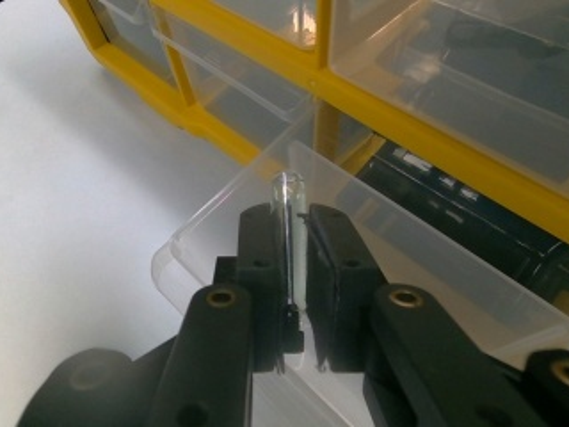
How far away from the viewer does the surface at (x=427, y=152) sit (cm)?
roughly 13.8 centimeters
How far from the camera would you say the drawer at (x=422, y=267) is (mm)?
roughly 154 millimeters
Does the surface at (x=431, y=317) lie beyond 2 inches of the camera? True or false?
true
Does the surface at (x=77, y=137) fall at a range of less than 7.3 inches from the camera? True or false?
false
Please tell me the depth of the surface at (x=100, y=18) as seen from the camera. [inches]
roughly 12.0 inches
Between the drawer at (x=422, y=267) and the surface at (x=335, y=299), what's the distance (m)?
roughly 0.089 meters
